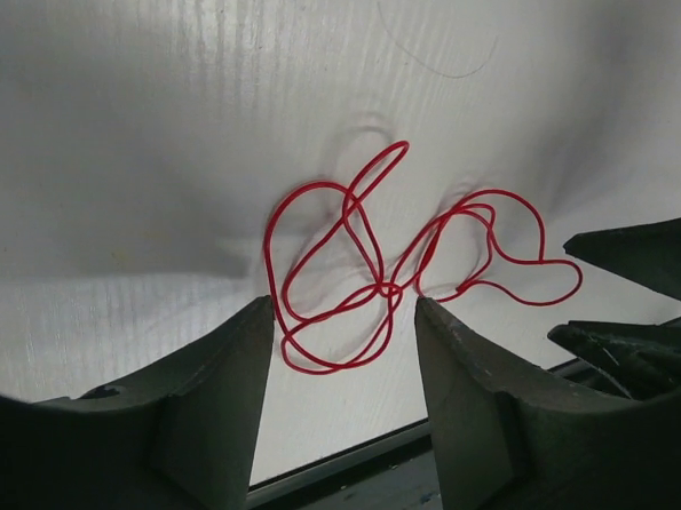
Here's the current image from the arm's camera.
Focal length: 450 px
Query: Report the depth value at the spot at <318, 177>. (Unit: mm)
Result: 145
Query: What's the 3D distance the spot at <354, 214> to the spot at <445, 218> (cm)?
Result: 5
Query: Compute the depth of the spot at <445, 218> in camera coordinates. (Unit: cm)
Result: 19
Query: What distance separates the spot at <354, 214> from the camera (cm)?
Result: 16
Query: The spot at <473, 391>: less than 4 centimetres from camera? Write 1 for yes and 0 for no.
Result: 0
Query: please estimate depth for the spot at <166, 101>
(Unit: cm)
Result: 11
